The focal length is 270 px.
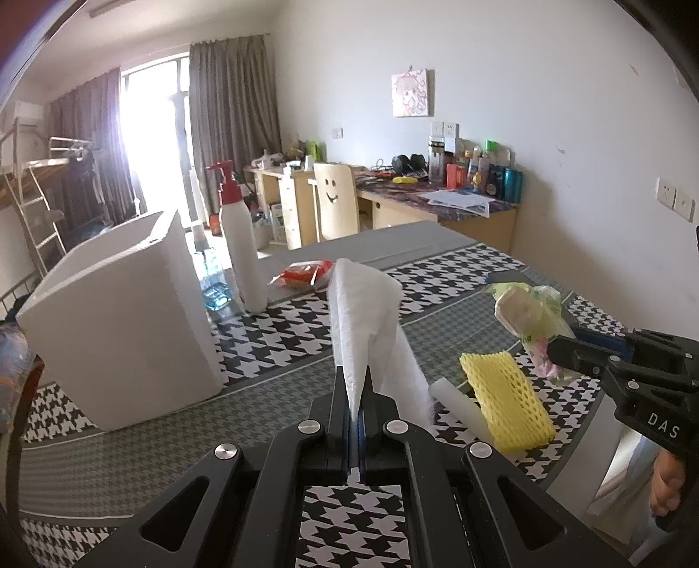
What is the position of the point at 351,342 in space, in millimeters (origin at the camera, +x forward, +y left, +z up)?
(115, 0, -16)

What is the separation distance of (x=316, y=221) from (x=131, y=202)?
280.9cm

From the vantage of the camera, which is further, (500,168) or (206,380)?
(500,168)

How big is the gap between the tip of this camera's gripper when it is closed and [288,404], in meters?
0.124

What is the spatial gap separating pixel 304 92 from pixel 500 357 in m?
2.981

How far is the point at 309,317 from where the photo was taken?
33.1 centimetres

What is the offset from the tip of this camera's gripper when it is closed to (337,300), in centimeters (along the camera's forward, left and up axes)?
(0.2, 0.6, 3.6)

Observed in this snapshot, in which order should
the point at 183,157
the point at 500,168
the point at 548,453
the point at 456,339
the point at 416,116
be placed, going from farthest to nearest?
the point at 183,157
the point at 416,116
the point at 500,168
the point at 456,339
the point at 548,453

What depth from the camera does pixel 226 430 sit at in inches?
7.83

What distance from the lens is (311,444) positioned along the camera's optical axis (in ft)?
0.245

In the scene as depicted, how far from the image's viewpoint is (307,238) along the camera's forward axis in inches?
73.81

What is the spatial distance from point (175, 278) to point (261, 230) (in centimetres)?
240.1

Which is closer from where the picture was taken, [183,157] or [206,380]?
[206,380]

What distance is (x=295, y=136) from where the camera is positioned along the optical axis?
263.3 cm

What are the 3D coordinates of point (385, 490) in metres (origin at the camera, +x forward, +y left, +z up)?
(0.159, -0.025, -0.133)

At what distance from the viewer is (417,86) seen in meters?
1.078

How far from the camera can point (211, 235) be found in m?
2.868

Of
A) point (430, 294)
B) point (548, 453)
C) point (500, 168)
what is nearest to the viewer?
point (548, 453)

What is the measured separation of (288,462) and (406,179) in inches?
47.88

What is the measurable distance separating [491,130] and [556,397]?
119.1cm

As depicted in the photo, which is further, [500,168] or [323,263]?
[500,168]

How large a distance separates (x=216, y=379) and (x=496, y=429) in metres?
0.245

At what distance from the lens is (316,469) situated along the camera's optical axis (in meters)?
0.067

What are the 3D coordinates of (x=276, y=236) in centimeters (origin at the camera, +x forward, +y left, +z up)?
(243.5, 71.0, 64.4)

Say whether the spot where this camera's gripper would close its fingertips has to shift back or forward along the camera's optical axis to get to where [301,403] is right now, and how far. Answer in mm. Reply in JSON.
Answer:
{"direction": "forward", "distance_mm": 97}

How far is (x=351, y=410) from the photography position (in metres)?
0.094

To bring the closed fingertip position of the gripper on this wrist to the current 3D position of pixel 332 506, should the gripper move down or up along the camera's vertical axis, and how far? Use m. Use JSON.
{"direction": "down", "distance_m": 0.106}
